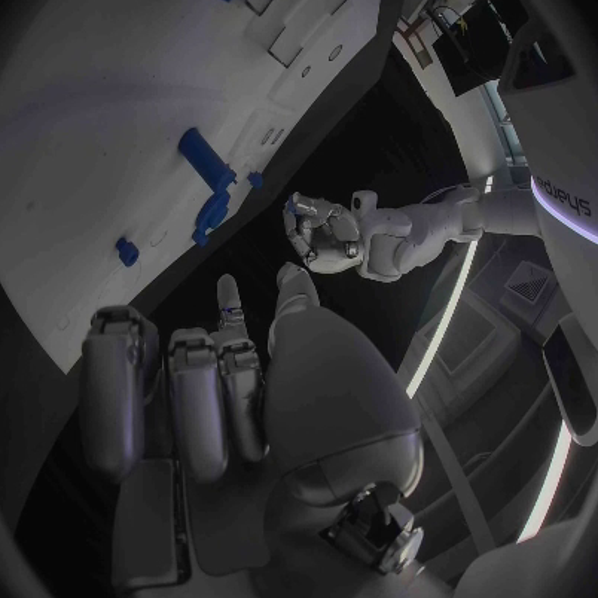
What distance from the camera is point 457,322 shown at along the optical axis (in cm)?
218.0

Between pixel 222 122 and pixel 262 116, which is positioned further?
pixel 262 116

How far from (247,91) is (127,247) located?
0.14 m

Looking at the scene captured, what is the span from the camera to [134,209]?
10.0 cm

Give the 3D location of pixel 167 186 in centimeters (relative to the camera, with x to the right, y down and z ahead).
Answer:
(-9.9, -7.0, 12.2)

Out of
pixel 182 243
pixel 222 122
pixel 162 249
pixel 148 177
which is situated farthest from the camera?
pixel 182 243

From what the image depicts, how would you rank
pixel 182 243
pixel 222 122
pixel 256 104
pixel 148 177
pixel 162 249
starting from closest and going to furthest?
pixel 148 177 < pixel 222 122 < pixel 256 104 < pixel 162 249 < pixel 182 243

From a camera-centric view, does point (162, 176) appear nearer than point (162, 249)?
Yes

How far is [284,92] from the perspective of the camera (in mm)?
176

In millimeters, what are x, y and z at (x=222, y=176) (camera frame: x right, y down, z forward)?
(-47, -62, 111)

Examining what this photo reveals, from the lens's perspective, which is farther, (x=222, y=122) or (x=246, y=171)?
(x=246, y=171)

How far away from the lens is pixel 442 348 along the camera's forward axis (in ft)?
7.17

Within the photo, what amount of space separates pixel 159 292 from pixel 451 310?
7.767ft

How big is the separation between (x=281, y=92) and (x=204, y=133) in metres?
0.11

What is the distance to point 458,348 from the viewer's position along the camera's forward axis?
2077mm

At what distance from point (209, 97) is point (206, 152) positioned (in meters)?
0.03

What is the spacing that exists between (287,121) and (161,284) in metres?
0.30

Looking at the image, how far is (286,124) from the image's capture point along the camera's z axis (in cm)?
25.9

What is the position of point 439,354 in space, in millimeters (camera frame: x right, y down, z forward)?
(1822, 551, 2183)

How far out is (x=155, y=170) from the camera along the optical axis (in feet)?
0.32

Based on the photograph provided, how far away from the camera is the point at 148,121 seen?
6.7 cm

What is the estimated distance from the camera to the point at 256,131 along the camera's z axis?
199 millimetres

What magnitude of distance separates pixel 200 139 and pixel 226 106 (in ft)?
0.11
